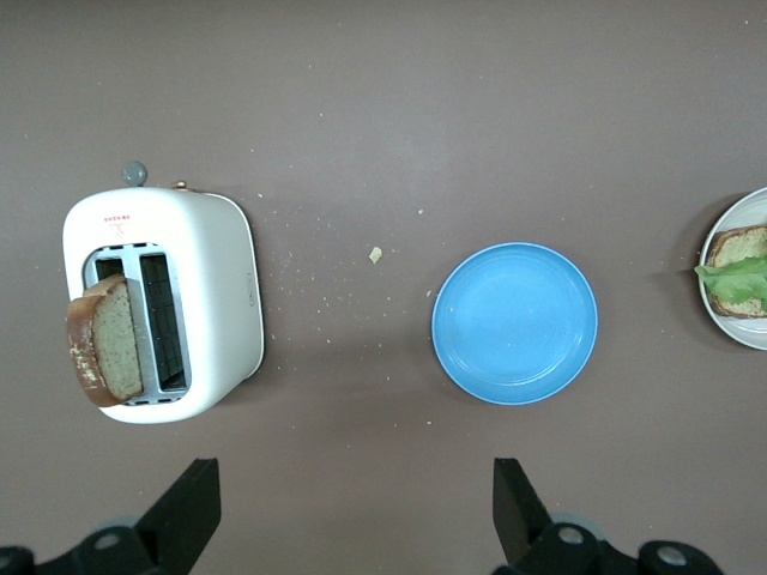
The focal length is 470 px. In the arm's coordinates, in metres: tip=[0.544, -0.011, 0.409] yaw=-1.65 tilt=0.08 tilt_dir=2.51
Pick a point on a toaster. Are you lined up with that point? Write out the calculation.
Toaster: at (211, 300)
Where the gripper would land: (392, 291)
Offset right in the picture ~ -0.165 m
Offset up in the picture ~ 0.018 m
Picture right, in the arm's axes = (cos(yaw), sin(yaw)) = (cos(-1.65), sin(-1.65)) = (-0.079, -0.997)
Picture up, in the arm's axes = (-sin(yaw), cos(yaw)) = (0.997, -0.079)
Move = offset right * picture right + offset up * picture up = -0.165 * (-0.079, -0.997) + 0.018 * (0.997, -0.079) = (0.031, 0.163) m
Target = tip + move = (0.544, -0.011) + (0.031, 0.163) = (0.575, 0.152) m
Length of the move = sqrt(0.031**2 + 0.163**2) = 0.166 m
Lined up (within 0.02 m)? 0.166 >= 0.02, so no
